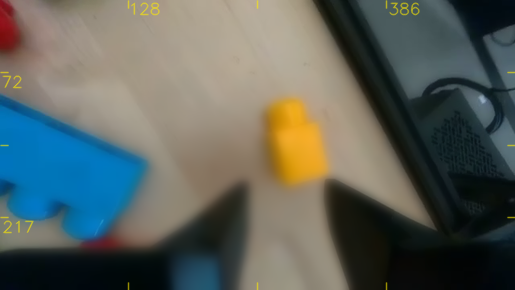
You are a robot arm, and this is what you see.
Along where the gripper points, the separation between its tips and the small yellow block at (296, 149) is seven centimetres.
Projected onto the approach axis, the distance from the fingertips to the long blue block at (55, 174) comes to four centimetres.
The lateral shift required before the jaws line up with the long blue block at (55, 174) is thirteen centimetres left.
